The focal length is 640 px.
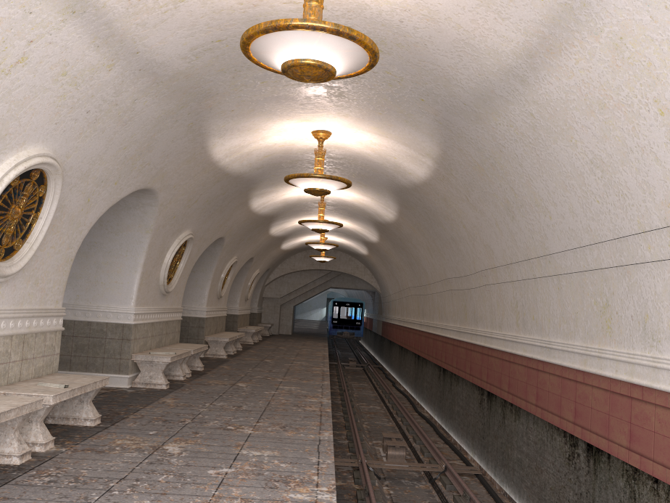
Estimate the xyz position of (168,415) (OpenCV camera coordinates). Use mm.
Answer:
(-2016, 1986, 7791)

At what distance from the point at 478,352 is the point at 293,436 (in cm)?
480

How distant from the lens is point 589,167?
5.45 metres

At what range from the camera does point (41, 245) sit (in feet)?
21.3

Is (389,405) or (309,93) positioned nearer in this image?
(309,93)

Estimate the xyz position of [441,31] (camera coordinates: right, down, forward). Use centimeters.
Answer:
(90, -187, 549)

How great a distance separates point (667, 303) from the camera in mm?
4829

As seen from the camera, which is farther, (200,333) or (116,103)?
(200,333)

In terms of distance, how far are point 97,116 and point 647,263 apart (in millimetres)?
4996

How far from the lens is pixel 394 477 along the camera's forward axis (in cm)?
995

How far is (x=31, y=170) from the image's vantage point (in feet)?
19.8

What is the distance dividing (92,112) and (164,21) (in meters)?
1.20

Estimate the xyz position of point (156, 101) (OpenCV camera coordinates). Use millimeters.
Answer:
(-1841, -1538, 6681)

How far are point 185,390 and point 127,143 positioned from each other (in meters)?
4.48

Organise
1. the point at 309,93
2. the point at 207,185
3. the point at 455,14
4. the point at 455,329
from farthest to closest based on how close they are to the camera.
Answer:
the point at 455,329
the point at 207,185
the point at 309,93
the point at 455,14

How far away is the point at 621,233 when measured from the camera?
537 cm

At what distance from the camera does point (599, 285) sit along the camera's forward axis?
19.7ft

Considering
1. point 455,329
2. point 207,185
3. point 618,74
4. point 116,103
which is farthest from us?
point 455,329

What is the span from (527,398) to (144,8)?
20.4 feet

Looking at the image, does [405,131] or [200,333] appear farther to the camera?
[200,333]

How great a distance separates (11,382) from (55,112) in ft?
8.63

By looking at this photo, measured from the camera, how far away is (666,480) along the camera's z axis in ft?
15.6

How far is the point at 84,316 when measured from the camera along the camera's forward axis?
9.96 meters
